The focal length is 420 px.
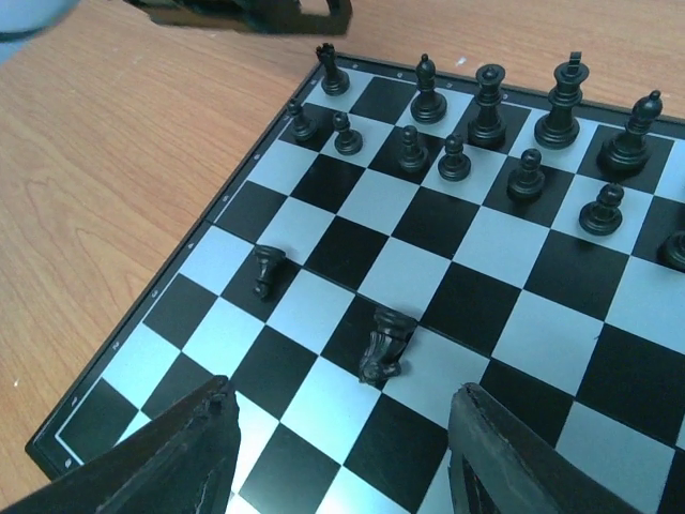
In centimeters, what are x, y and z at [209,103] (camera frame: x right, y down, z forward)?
(-9.9, -11.3, 31.0)

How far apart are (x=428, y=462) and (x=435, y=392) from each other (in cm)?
2.5

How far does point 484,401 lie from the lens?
7.9 cm

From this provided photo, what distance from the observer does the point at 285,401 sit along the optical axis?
17.7cm

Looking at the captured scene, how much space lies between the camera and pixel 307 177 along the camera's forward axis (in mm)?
230

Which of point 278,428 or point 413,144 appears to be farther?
point 413,144

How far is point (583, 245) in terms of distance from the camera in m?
0.174

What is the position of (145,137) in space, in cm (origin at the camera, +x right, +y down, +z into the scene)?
(-14.7, -8.8, 31.1)

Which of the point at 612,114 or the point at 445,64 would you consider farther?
the point at 445,64

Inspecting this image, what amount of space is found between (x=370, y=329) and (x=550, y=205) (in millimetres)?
98

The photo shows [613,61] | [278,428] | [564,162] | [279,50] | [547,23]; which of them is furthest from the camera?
[279,50]

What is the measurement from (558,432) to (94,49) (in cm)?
47.1

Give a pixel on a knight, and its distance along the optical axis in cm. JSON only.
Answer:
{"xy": [383, 345], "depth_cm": 16.8}

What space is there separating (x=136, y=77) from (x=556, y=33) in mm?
321

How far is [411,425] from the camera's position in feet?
0.525

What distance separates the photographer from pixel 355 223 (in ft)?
0.684

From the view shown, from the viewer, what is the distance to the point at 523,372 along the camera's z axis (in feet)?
0.520

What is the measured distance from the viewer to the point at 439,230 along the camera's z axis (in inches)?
7.67
